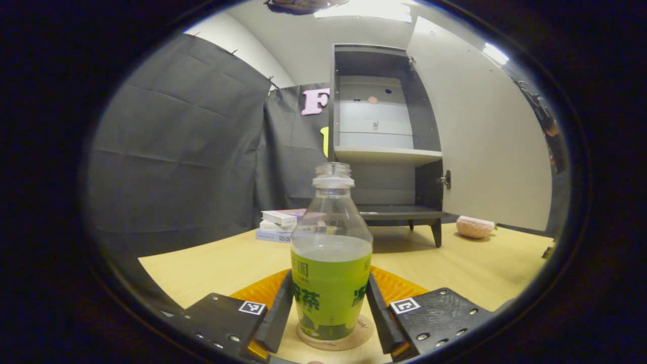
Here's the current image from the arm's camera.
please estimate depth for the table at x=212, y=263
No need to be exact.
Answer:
about 30cm
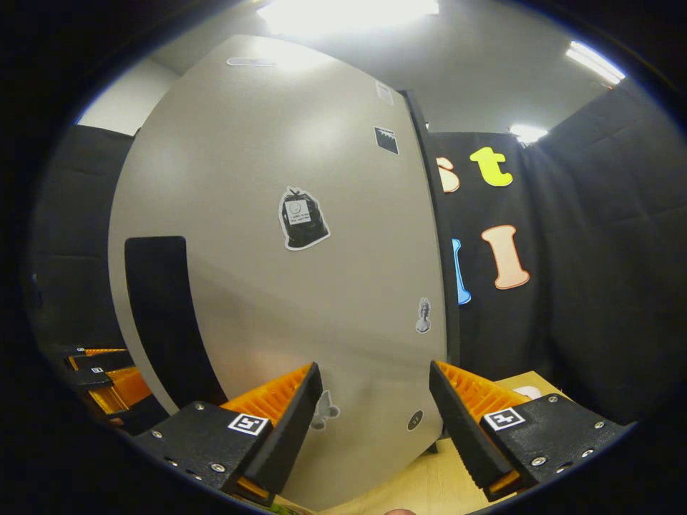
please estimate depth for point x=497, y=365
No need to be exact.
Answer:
about 69cm
